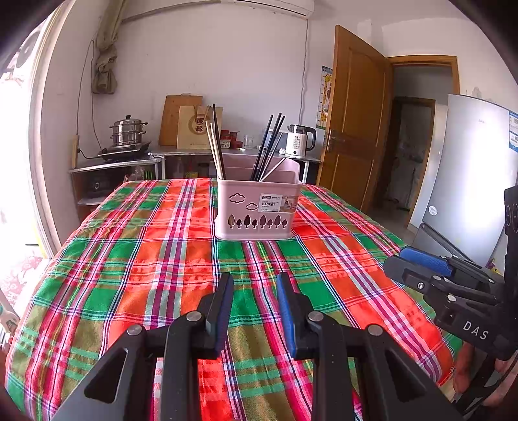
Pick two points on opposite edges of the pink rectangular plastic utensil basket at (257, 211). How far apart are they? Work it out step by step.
Actual size ≈ 13.8 cm
Edge pixels: (217, 197), (297, 200)
Size in the image = √((297 - 217)² + (200 - 197)²) = 80 px
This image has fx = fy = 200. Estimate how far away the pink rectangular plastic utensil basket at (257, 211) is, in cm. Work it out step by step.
Distance = focal length × actual size / size in the image = 200 × 13.8 / 80 = 34.5 cm
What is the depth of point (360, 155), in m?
1.509
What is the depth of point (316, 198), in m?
0.621
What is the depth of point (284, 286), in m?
0.105
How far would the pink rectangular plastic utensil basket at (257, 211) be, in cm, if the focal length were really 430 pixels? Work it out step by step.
Distance = focal length × actual size / size in the image = 430 × 13.8 / 80 = 74.2 cm
